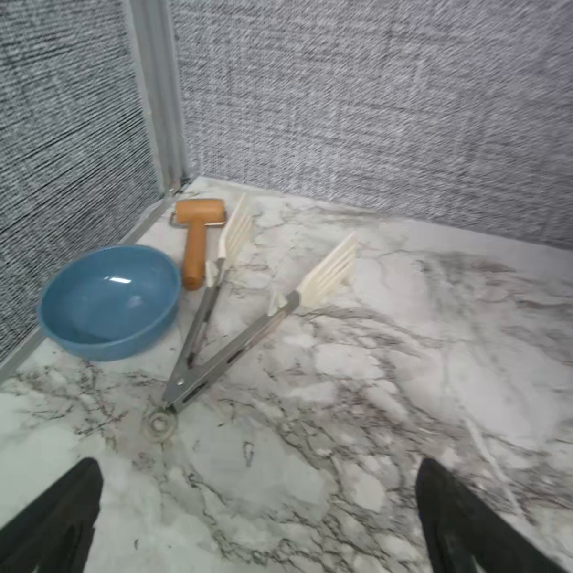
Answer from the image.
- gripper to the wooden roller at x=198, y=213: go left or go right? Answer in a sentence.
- With the gripper as reference, the wooden roller sits to the left.
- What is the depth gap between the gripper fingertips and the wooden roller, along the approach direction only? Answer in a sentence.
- The approach depth from the fingertips to the wooden roller is about 0.323 m.
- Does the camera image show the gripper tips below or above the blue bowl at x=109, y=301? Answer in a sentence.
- In the camera image, the gripper tips are below the blue bowl at x=109, y=301.
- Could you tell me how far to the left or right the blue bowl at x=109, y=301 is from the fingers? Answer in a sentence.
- To line the gripper up with the blue bowl, it needs to move 0.134 m to the left.
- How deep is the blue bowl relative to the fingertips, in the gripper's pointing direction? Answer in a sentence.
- The remaining forward travel before the fingers are even with the blue bowl is 0.203 m.
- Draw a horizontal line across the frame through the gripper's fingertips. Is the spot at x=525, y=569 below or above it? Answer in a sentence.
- In the frame, the spot at x=525, y=569 is below the gripper's fingertips.
